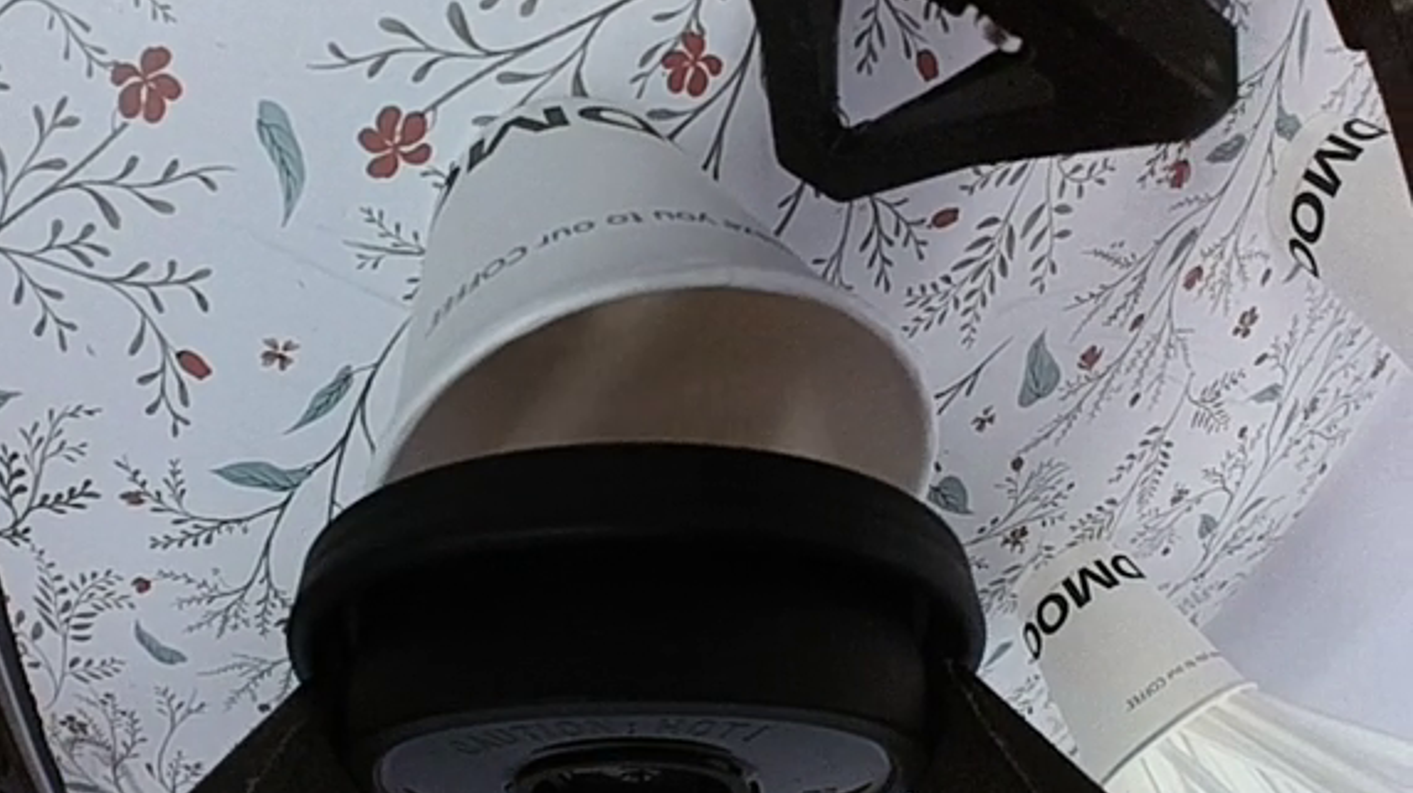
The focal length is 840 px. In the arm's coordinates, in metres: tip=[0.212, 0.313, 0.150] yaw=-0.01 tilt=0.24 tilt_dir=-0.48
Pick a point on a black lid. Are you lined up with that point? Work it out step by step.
Black lid: at (608, 665)
Going straight down, the gripper lands at: (637, 721)
Error right in the picture ≈ -0.004 m
Error up in the picture ≈ 0.028 m
Picture right, in the arm's axes = (cos(yaw), sin(yaw)) = (cos(-0.01), sin(-0.01)) = (1.000, -0.010)
Picture up, in the arm's axes = (-sin(yaw), cos(yaw)) = (0.010, 1.000)
Move = error right × picture right + error up × picture up = -0.004 × (1.000, -0.010) + 0.028 × (0.010, 1.000) = (-0.004, 0.028) m
Goal = tip + move = (0.212, 0.313) + (-0.004, 0.028) = (0.208, 0.341) m
Length of the move = √((-0.004)² + 0.028²) = 0.028 m
Lined up (within 0.02 m)? 0.028 ≥ 0.02, so no
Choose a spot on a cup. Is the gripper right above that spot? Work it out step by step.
Cup: at (603, 302)
Going straight down, the gripper lands at: (637, 721)
Error right in the picture ≈ 0.006 m (measured parallel to the ground, though from here the point appears left of the landing spot)
Error up in the picture ≈ 0.034 m
Picture right, in the arm's axes = (cos(yaw), sin(yaw)) = (cos(-0.01), sin(-0.01)) = (1.000, -0.010)
Picture up, in the arm's axes = (-sin(yaw), cos(yaw)) = (0.010, 1.000)
Move = error right × picture right + error up × picture up = 0.006 × (1.000, -0.010) + 0.034 × (0.010, 1.000) = (0.006, 0.034) m
Goal = tip + move = (0.212, 0.313) + (0.006, 0.034) = (0.218, 0.347) m
Length of the move = √(0.006² + 0.034²) = 0.035 m
Lined up (within 0.02 m)? 0.035 ≥ 0.02, so no
